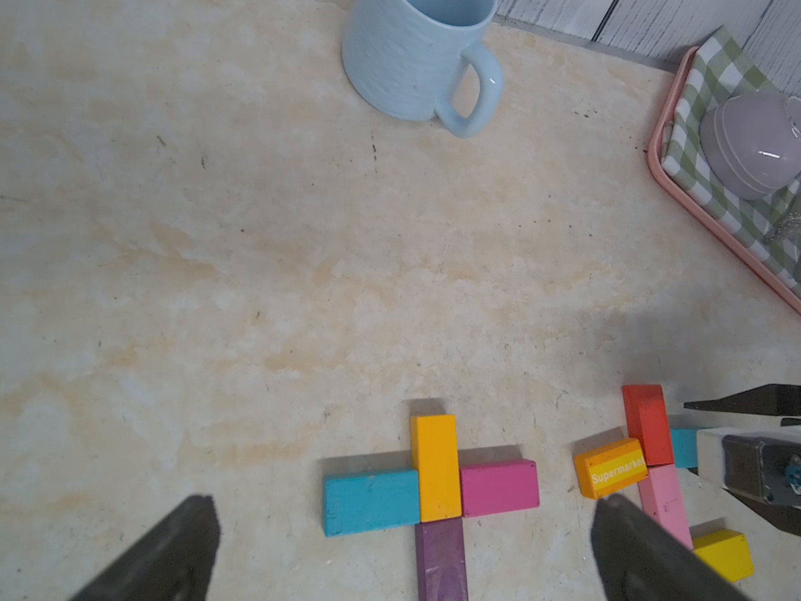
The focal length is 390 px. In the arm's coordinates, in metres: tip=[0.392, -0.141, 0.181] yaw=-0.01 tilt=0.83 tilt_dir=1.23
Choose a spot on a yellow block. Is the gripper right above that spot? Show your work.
Yellow block: pixel (433, 428)
Going straight down, the gripper lands at: (301, 446)
Gap right in the picture: about 0.084 m
Gap up in the picture: about 0.009 m
Picture right, in the arm's axes = (cos(yaw), sin(yaw)) = (cos(-0.01), sin(-0.01)) = (1.000, -0.010)
Picture up, in the arm's axes = (-sin(yaw), cos(yaw)) = (0.010, 1.000)
Move = gap right * picture right + gap up * picture up = 0.084 * (1.000, -0.010) + 0.009 * (0.010, 1.000) = (0.084, 0.008) m
New position = tip + move = (0.392, -0.141) + (0.084, 0.008) = (0.476, -0.133) m
Distance to move = sqrt(0.084^2 + 0.008^2) = 0.084 m
Lined up (within 0.02 m)? 0.084 >= 0.02, so no
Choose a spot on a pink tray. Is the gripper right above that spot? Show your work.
Pink tray: pixel (665, 181)
Going straight down, the gripper lands at: (301, 446)
Gap right in the picture: about 0.352 m
Gap up in the picture: about 0.232 m
Picture right, in the arm's axes = (cos(yaw), sin(yaw)) = (cos(-0.01), sin(-0.01)) = (1.000, -0.010)
Picture up, in the arm's axes = (-sin(yaw), cos(yaw)) = (0.010, 1.000)
Move = gap right * picture right + gap up * picture up = 0.352 * (1.000, -0.010) + 0.232 * (0.010, 1.000) = (0.354, 0.228) m
New position = tip + move = (0.392, -0.141) + (0.354, 0.228) = (0.746, 0.087) m
Distance to move = sqrt(0.354^2 + 0.228^2) = 0.421 m
Lined up (within 0.02 m)? 0.421 >= 0.02, so no
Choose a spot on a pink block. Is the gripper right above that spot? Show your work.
Pink block: pixel (498, 486)
Going straight down, the gripper lands at: (301, 446)
Gap right in the picture: about 0.131 m
Gap up in the picture: about -0.027 m
Picture right, in the arm's axes = (cos(yaw), sin(yaw)) = (cos(-0.01), sin(-0.01)) = (1.000, -0.010)
Picture up, in the arm's axes = (-sin(yaw), cos(yaw)) = (0.010, 1.000)
Move = gap right * picture right + gap up * picture up = 0.131 * (1.000, -0.010) + (-0.027) * (0.010, 1.000) = (0.131, -0.028) m
New position = tip + move = (0.392, -0.141) + (0.131, -0.028) = (0.523, -0.169) m
Distance to move = sqrt(0.131^2 + (-0.028)^2) = 0.134 m
Lined up (within 0.02 m)? 0.134 >= 0.02, so no
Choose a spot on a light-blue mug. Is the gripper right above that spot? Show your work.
Light-blue mug: pixel (405, 11)
Going straight down, the gripper lands at: (301, 446)
Gap right in the picture: about 0.038 m
Gap up in the picture: about 0.249 m
Picture right, in the arm's axes = (cos(yaw), sin(yaw)) = (cos(-0.01), sin(-0.01)) = (1.000, -0.010)
Picture up, in the arm's axes = (-sin(yaw), cos(yaw)) = (0.010, 1.000)
Move = gap right * picture right + gap up * picture up = 0.038 * (1.000, -0.010) + 0.249 * (0.010, 1.000) = (0.040, 0.249) m
New position = tip + move = (0.392, -0.141) + (0.040, 0.249) = (0.432, 0.108) m
Distance to move = sqrt(0.040^2 + 0.249^2) = 0.252 m
Lined up (within 0.02 m)? 0.252 >= 0.02, so no
